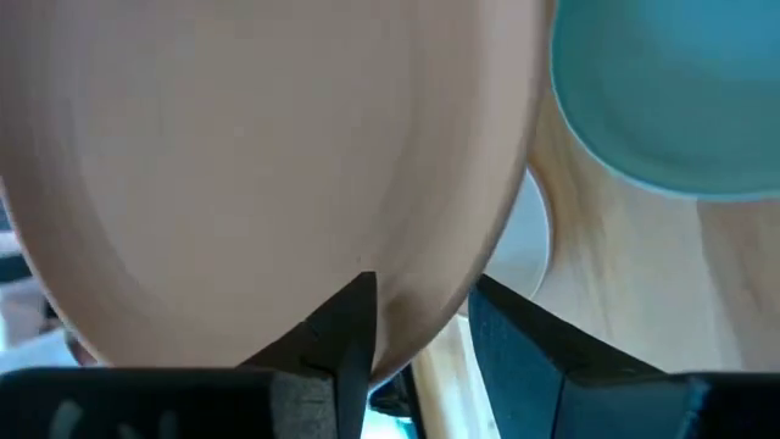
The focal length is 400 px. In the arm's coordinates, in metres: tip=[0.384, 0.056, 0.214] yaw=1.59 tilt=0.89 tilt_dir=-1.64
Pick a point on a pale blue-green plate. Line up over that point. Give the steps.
Pale blue-green plate: pixel (667, 62)
Going straight down, the gripper lands at: (429, 291)
Error right in the image ≈ -0.021 m (as if seen from straight overhead; perspective puts the point's pixel right of the landing spot)
Error up in the image ≈ 0.075 m
Image right, in the arm's axes = (cos(yaw), sin(yaw)) = (cos(1.59), sin(1.59)) = (-0.019, 1.000)
Image up, in the arm's axes = (-sin(yaw), cos(yaw)) = (-1.000, -0.019)
Move = error right * image right + error up * image up = -0.021 * (-0.019, 1.000) + 0.075 * (-1.000, -0.019) = (-0.075, -0.022) m
Goal = tip + move = (0.384, 0.056) + (-0.075, -0.022) = (0.309, 0.034) m
Distance to move = sqrt((-0.075)^2 + (-0.022)^2) = 0.078 m
Lined up before moving (within 0.02 m)? 0.078 >= 0.02, so no
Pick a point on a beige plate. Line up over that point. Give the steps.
Beige plate: pixel (261, 146)
Going straight down, the gripper lands at: (429, 291)
Error right in the image ≈ -0.072 m
Error up in the image ≈ 0.036 m
Image right, in the arm's axes = (cos(yaw), sin(yaw)) = (cos(1.59), sin(1.59)) = (-0.019, 1.000)
Image up, in the arm's axes = (-sin(yaw), cos(yaw)) = (-1.000, -0.019)
Move = error right * image right + error up * image up = -0.072 * (-0.019, 1.000) + 0.036 * (-1.000, -0.019) = (-0.035, -0.073) m
Goal = tip + move = (0.384, 0.056) + (-0.035, -0.073) = (0.349, -0.017) m
Distance to move = sqrt((-0.035)^2 + (-0.073)^2) = 0.081 m
Lined up before moving (within 0.02 m)? 0.081 >= 0.02, so no
